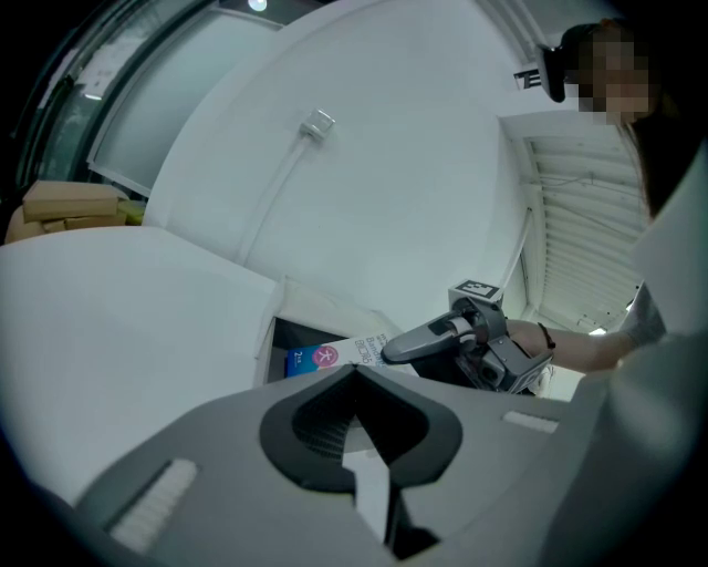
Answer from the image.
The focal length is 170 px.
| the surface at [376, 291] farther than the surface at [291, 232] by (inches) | 8 |
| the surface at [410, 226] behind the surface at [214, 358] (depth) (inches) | 19 |
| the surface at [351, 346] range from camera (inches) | 8 |
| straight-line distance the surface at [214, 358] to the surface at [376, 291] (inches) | 25 |
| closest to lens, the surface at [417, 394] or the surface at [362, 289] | surface at [417, 394] |
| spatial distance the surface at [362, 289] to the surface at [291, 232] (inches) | 14 |
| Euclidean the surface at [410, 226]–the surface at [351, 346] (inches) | 25 |
